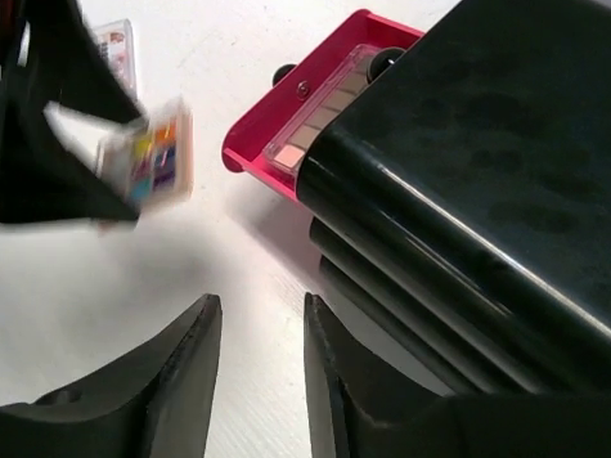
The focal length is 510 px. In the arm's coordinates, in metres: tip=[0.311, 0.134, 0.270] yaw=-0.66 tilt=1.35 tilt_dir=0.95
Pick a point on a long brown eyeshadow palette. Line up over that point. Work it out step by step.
Long brown eyeshadow palette: pixel (287, 149)
Going straight down, the gripper lands at: (327, 422)
Offset right in the picture: about -0.017 m
Offset up in the picture: about 0.179 m
Picture right, in the arm's axes = (cos(yaw), sin(yaw)) = (cos(-0.66), sin(-0.66)) = (0.790, -0.613)
Picture up, in the arm's axes = (-sin(yaw), cos(yaw)) = (0.613, 0.790)
Move = offset right * picture right + offset up * picture up = -0.017 * (0.790, -0.613) + 0.179 * (0.613, 0.790) = (0.096, 0.152) m
Goal = tip + move = (0.311, 0.134) + (0.096, 0.152) = (0.407, 0.286) m
Length of the move = sqrt(0.096^2 + 0.152^2) = 0.180 m
Lined up to begin with (within 0.02 m)? 0.180 >= 0.02, so no
